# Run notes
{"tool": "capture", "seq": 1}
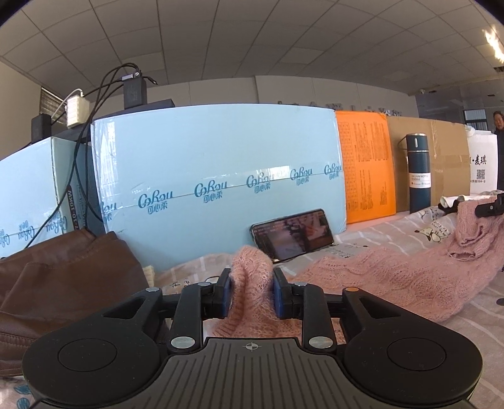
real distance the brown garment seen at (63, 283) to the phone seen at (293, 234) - 362 mm
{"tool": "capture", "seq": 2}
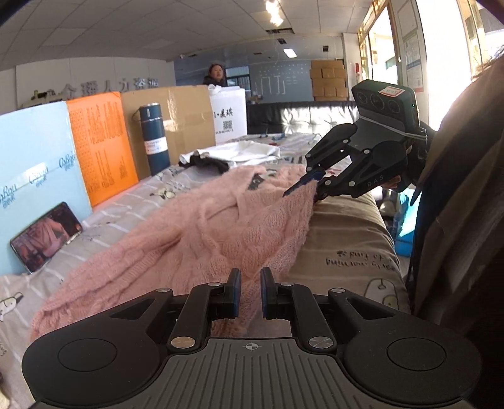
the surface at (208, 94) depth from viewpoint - 846 mm
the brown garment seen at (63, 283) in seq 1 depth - 198 mm
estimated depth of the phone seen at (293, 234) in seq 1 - 410 mm
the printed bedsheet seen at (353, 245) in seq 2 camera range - 248 mm
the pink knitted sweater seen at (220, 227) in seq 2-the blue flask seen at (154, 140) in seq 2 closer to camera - the pink knitted sweater
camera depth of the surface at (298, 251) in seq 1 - 401 mm
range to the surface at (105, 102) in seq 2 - 483 mm
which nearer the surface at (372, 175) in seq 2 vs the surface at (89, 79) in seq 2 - the surface at (372, 175) in seq 2
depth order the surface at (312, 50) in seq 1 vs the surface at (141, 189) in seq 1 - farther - the surface at (312, 50) in seq 1
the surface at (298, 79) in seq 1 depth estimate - 3907 mm
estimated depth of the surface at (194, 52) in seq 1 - 2572 mm
